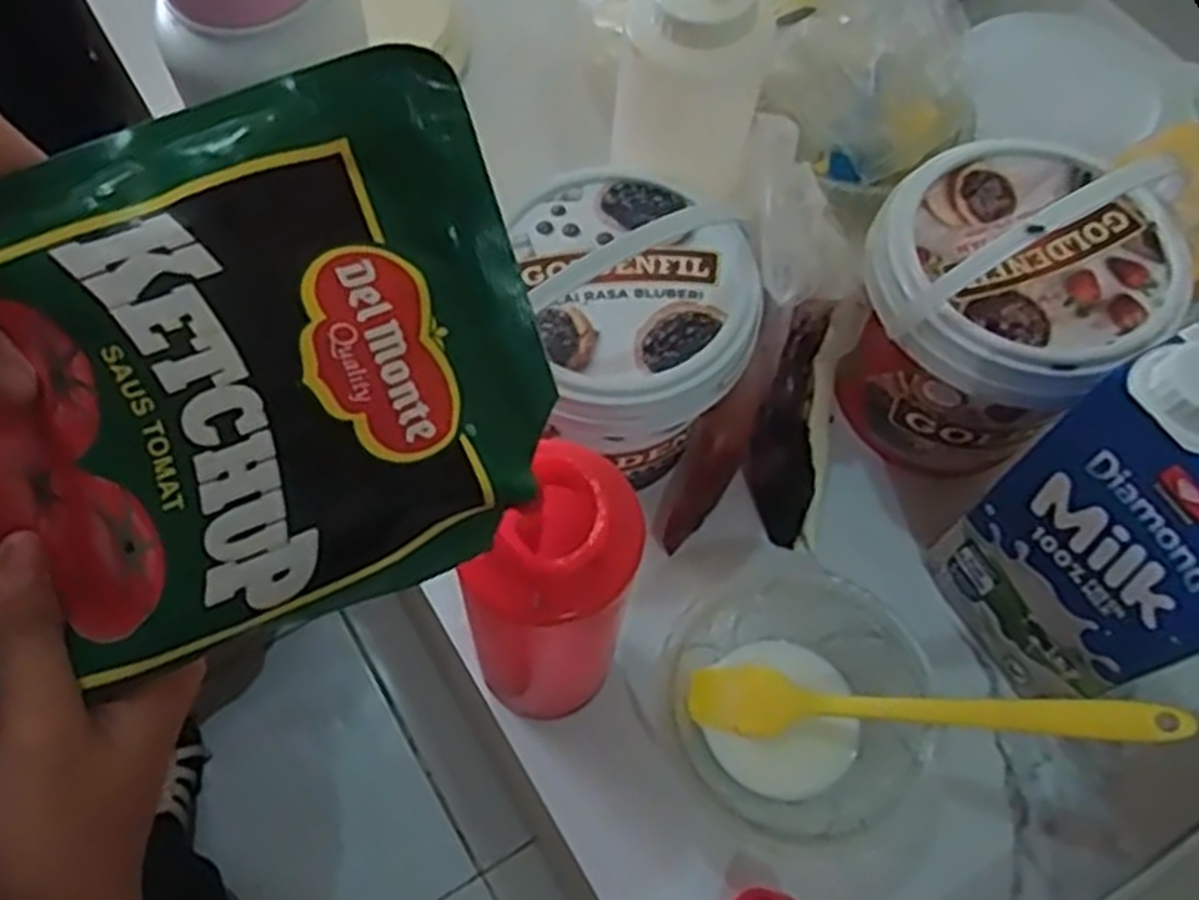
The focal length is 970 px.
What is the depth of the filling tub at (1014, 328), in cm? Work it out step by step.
Endpoints: (864, 288), (1192, 288)
True size: about 15.4 cm
Size in the image = 1192 - 864 = 328 px
Distance from the camera = focal length * true size / size in the image = 970 * 15.4 / 328 = 45.5 cm
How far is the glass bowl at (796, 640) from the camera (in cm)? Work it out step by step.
Endpoints: (794, 553), (794, 840)
True size: about 13.3 cm
Size in the image = 840 - 553 = 287 px
Distance from the camera = focal length * true size / size in the image = 970 * 13.3 / 287 = 45.0 cm
